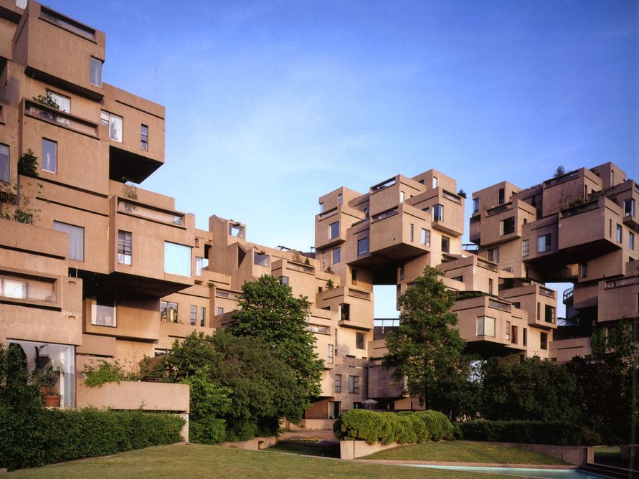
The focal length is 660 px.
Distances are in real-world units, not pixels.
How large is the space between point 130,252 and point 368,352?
3297 cm

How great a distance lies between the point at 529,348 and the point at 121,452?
1705 inches

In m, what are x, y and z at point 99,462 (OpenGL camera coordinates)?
(-7.13, -7.21, -21.21)

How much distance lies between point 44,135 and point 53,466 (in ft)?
53.8

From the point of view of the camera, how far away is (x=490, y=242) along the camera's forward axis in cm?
6796

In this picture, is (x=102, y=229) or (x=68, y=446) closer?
(x=68, y=446)

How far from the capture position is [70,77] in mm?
33674

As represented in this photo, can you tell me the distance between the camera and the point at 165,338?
40.3 m

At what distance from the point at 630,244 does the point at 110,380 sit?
169 feet

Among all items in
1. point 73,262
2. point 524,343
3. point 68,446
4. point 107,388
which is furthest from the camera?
point 524,343

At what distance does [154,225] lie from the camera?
111 feet

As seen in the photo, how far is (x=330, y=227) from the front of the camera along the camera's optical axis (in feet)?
219

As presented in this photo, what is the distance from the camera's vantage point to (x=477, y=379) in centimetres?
3998

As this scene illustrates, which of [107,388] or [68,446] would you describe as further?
[107,388]

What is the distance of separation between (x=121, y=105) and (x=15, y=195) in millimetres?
10481

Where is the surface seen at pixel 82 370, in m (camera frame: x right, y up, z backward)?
(-11.26, -6.21, -31.08)

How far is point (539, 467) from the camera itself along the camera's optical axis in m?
28.7

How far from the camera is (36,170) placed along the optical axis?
30236 millimetres

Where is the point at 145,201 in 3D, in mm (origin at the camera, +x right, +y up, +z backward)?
(-9335, 2025, -35240)

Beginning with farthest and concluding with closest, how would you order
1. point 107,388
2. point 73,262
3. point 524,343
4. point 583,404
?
point 524,343 → point 583,404 → point 73,262 → point 107,388

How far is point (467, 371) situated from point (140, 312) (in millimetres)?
19774

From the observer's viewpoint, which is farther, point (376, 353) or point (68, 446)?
point (376, 353)

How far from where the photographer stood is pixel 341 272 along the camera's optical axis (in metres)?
64.8
